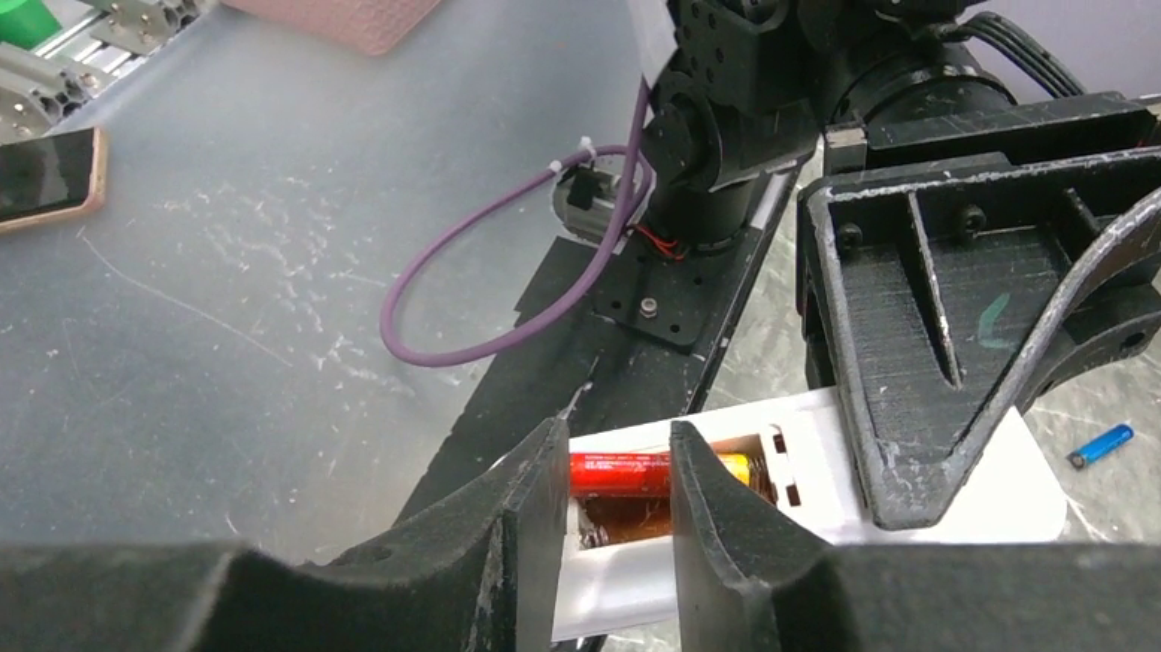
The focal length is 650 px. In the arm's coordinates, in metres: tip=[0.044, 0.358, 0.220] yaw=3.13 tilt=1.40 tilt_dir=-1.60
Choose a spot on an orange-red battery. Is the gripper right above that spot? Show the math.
Orange-red battery: at (609, 473)
Where the gripper would land: (615, 446)
Error right in the picture ~ -0.001 m
Error up in the picture ~ -0.008 m
Picture right, in the arm's axes = (cos(yaw), sin(yaw)) = (cos(3.13), sin(3.13)) = (-1.000, 0.012)
Picture up, in the arm's axes = (-sin(yaw), cos(yaw)) = (-0.012, -1.000)
Move = error right * picture right + error up * picture up = -0.001 * (-1.000, 0.012) + (-0.008) * (-0.012, -1.000) = (0.001, 0.008) m
Target = tip + move = (0.044, 0.358) + (0.001, 0.008) = (0.045, 0.366) m
Distance to move = sqrt(0.001**2 + 0.008**2) = 0.008 m
Lined up (within 0.02 m)? 0.008 < 0.02, so yes
